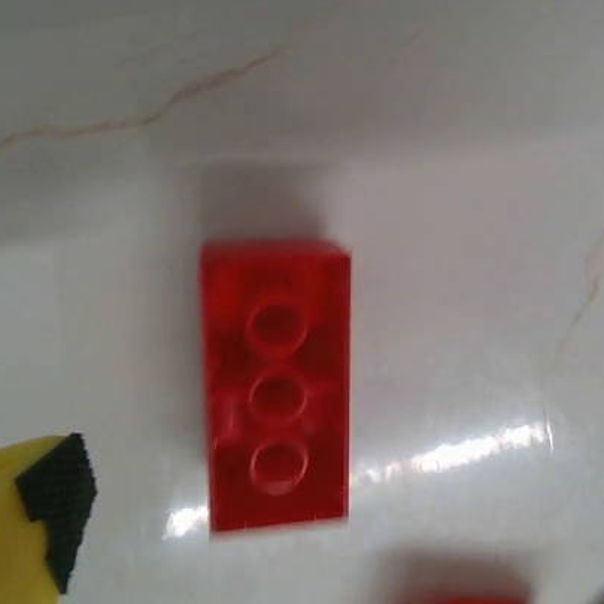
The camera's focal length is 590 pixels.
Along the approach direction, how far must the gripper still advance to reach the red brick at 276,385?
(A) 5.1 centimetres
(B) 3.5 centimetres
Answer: (B) 3.5 centimetres
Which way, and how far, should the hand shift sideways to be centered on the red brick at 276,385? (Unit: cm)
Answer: left 1.6 centimetres
